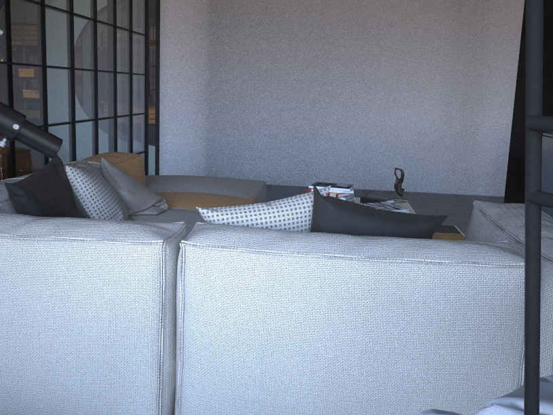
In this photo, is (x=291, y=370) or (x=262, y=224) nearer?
(x=291, y=370)

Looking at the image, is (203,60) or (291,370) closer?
(291,370)

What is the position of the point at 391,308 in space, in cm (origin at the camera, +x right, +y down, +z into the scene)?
(32, 28, 172)

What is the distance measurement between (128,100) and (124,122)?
0.23 meters

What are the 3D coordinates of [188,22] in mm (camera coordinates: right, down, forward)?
(-996, -2083, 6712)

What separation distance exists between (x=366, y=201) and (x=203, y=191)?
116 cm

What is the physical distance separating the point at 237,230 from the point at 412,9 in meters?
5.38

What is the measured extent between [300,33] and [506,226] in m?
4.87

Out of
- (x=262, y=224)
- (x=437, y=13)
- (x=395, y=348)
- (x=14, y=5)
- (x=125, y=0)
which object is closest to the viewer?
(x=395, y=348)

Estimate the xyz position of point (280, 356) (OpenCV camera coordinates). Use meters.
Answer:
(0.01, 0.43, 1.75)

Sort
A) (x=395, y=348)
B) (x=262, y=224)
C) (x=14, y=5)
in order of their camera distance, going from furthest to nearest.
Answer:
(x=14, y=5)
(x=262, y=224)
(x=395, y=348)

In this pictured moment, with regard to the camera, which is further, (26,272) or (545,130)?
(26,272)

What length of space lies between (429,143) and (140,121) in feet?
10.4

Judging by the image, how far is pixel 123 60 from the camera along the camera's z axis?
5172 mm

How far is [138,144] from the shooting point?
573 centimetres

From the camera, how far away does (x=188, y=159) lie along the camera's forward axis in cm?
701

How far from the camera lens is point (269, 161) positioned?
6.94 metres

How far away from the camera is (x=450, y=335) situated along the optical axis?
5.64 ft

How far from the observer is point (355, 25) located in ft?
21.5

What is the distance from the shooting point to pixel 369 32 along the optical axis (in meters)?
6.57

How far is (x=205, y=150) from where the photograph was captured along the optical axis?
22.9ft

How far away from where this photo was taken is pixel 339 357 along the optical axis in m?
1.74

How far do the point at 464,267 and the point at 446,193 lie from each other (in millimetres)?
5307
